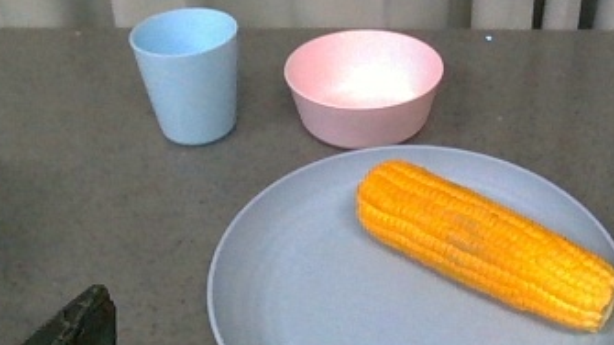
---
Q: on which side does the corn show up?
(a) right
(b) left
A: (a) right
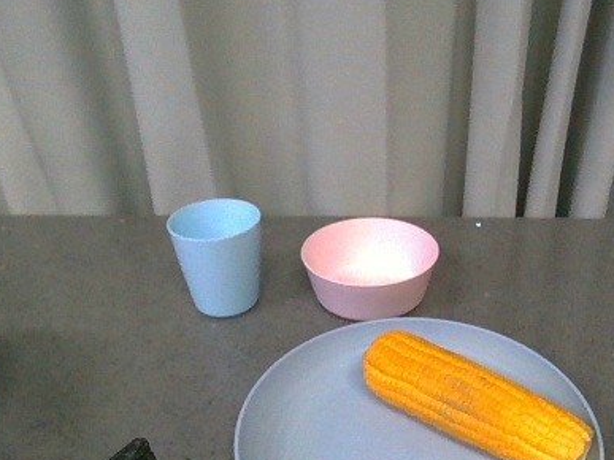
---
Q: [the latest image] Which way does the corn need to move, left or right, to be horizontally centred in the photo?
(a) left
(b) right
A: (a) left
